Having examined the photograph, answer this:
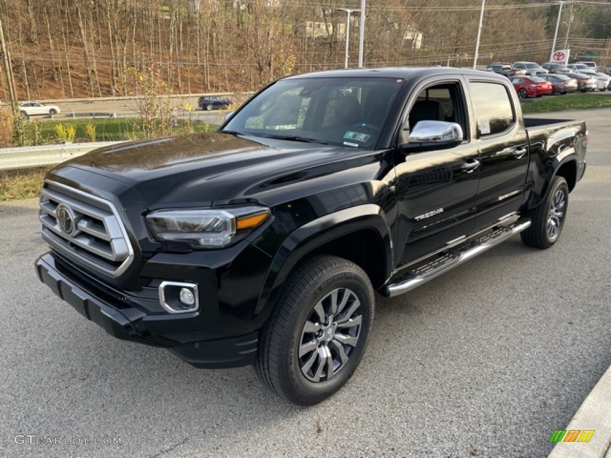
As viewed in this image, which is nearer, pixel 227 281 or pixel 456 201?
pixel 227 281

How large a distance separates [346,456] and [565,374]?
1.67 m

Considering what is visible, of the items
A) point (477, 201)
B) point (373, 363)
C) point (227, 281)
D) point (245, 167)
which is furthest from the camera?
point (477, 201)

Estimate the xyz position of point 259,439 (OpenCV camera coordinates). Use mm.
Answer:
(-251, 1143, 2521)

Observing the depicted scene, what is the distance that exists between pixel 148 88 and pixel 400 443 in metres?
9.03

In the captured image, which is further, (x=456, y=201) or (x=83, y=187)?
(x=456, y=201)

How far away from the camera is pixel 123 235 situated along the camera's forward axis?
92.7 inches

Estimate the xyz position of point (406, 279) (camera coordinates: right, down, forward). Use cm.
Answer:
(73, 36, 335)

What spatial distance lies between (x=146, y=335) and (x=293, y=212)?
0.97 m

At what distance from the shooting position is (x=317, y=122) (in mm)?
3590

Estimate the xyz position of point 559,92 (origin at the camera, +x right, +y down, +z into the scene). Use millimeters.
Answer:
(18474, -9921, 33750)

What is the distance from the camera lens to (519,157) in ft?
14.6

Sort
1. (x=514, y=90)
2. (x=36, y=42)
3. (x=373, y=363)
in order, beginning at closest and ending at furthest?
(x=373, y=363) → (x=514, y=90) → (x=36, y=42)

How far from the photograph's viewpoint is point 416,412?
272 centimetres

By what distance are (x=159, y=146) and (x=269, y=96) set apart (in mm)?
1288

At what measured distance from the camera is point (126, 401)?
279 cm

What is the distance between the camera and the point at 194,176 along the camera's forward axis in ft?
8.29

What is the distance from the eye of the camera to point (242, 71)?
41.8 feet

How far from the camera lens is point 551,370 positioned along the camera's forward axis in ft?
10.3

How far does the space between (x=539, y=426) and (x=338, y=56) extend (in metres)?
69.8

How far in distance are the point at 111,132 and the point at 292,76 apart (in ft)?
42.7

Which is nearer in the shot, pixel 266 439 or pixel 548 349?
pixel 266 439

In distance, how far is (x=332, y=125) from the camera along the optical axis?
350 cm
